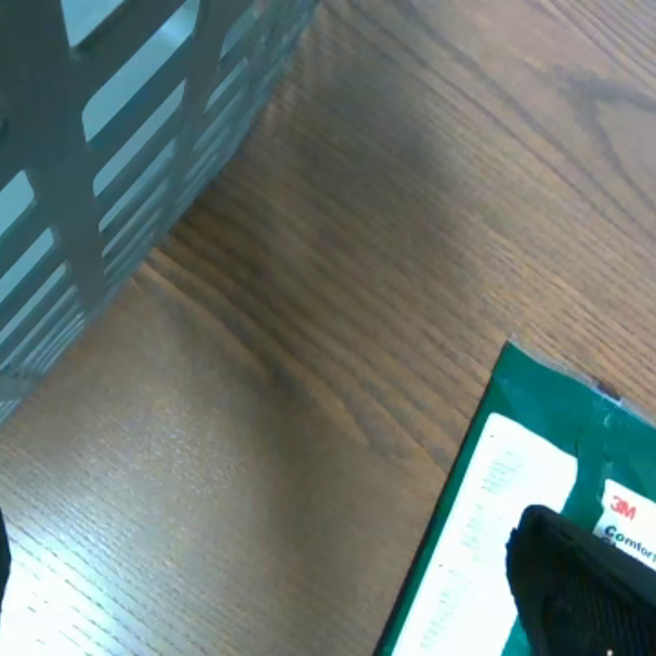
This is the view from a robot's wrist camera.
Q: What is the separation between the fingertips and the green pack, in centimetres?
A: 27
